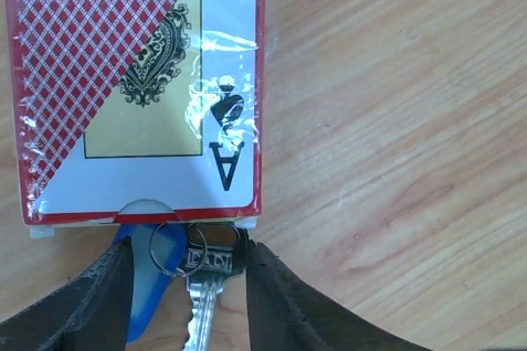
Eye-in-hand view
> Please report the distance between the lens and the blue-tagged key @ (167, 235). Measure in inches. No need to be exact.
6 in
